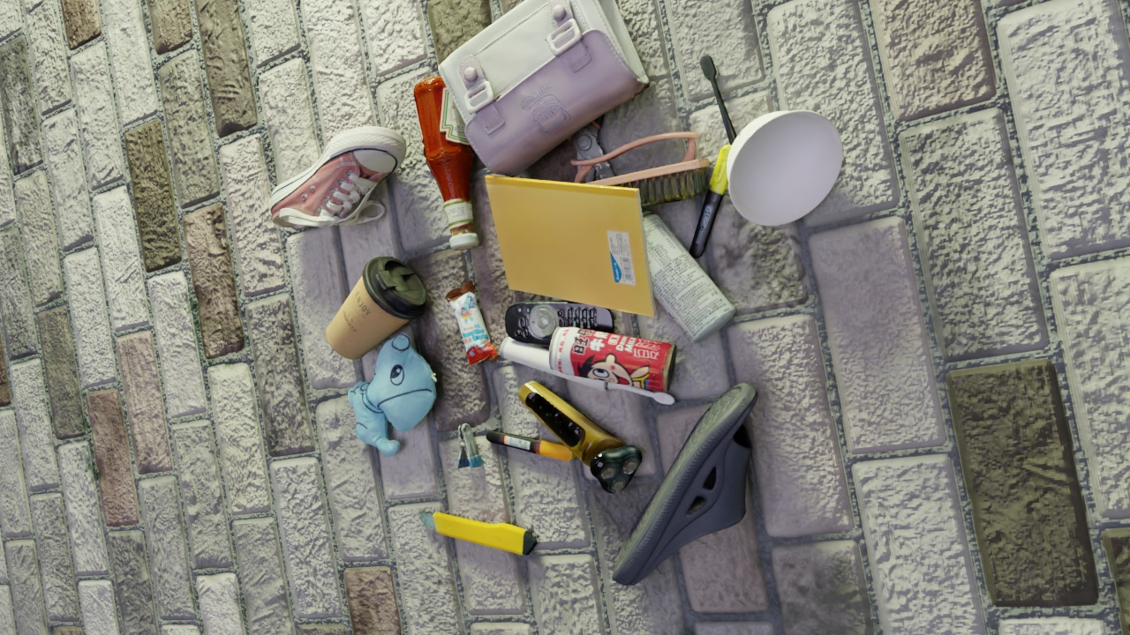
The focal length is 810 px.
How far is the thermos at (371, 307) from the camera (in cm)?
102.6
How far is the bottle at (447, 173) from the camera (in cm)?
98.1
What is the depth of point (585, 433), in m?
0.892
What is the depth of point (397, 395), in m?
1.016
